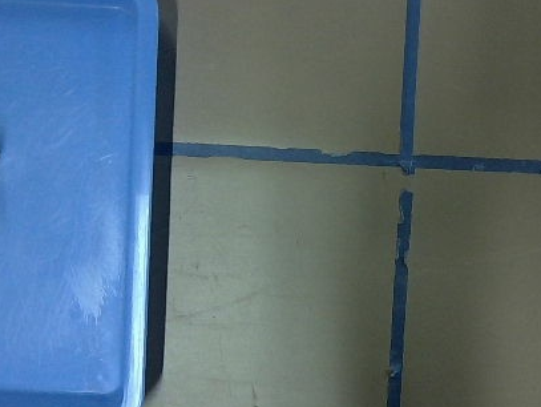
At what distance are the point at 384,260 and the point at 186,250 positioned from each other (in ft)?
0.482

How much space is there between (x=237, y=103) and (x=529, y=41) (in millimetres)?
218

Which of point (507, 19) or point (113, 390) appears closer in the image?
point (507, 19)

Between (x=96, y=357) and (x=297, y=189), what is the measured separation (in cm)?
19.5

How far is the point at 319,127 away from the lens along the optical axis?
1.477 feet

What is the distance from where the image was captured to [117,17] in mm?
452

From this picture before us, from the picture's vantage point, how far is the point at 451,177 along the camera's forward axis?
446 mm

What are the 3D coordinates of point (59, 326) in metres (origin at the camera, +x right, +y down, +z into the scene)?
(-0.156, 0.091, 0.471)

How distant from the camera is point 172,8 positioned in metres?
0.451

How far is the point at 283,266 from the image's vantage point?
0.459m

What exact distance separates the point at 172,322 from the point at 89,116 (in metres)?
0.163

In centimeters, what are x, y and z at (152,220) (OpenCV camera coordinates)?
(-8.7, 1.2, 46.2)

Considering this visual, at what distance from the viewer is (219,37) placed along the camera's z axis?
450mm

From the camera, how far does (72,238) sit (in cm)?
46.6

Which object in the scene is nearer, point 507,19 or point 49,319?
point 507,19

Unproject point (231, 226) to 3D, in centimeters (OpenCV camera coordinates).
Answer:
(-2.8, 1.7, 45.9)

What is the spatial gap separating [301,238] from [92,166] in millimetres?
161

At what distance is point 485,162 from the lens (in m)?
0.444

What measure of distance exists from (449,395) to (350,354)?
8.2cm

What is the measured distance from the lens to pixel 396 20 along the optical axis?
44.1 centimetres
